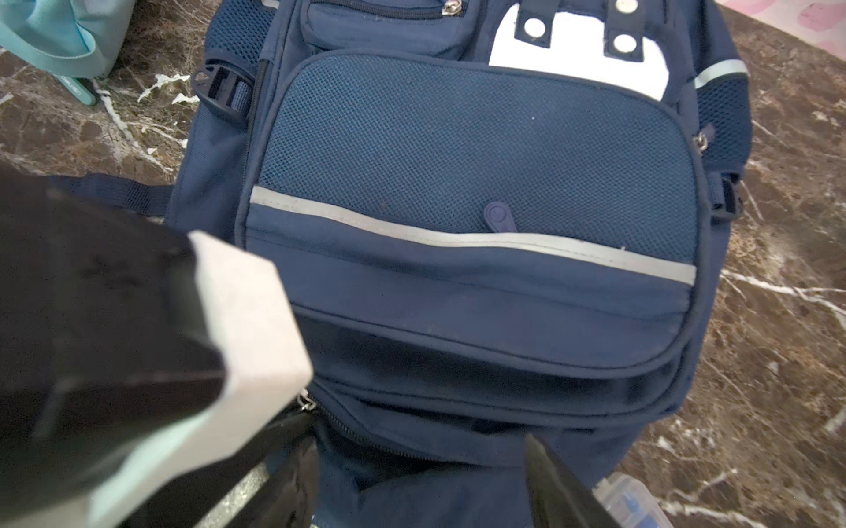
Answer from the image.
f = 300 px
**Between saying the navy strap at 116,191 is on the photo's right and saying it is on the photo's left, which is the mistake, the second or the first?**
the first

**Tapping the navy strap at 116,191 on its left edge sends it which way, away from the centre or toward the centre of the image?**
toward the centre

